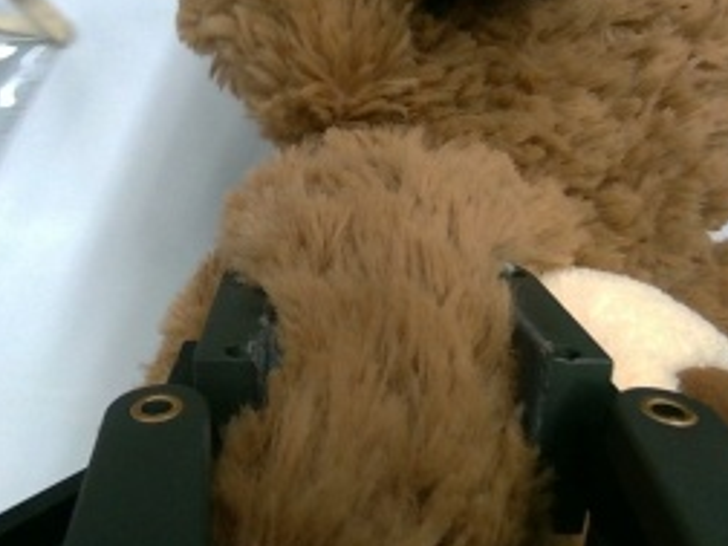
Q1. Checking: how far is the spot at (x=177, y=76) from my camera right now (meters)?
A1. 0.254 metres.

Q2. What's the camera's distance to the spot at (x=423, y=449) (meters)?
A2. 0.076 metres.

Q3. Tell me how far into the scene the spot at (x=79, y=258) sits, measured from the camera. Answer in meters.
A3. 0.218 metres.

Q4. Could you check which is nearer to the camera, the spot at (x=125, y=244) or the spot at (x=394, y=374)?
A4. The spot at (x=394, y=374).

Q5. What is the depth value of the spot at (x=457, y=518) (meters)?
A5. 0.075 metres.

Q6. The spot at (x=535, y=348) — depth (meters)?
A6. 0.079 metres.

